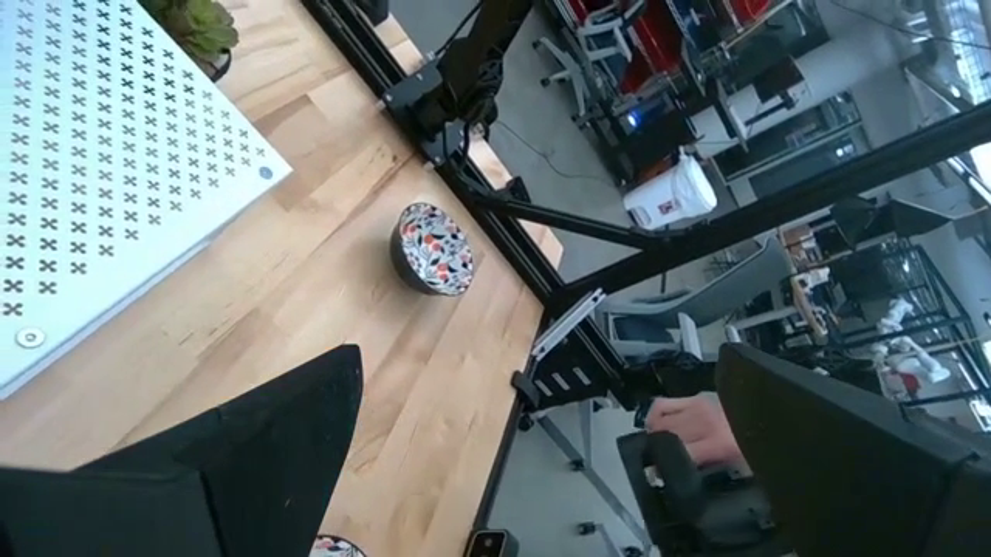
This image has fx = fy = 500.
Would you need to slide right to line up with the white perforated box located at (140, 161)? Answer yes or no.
no
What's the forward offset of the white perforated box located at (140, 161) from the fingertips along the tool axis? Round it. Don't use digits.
twenty centimetres
